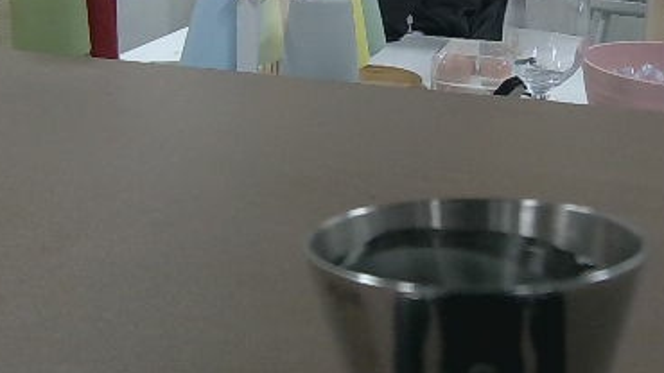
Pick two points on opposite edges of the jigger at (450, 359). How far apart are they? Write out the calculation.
Actual size ≈ 3.7 cm
Endpoints: (345, 359), (611, 359)
Size in the image = 611 − 345 = 266 px
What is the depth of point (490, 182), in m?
0.495
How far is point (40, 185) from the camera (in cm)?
46.0
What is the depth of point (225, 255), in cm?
39.2
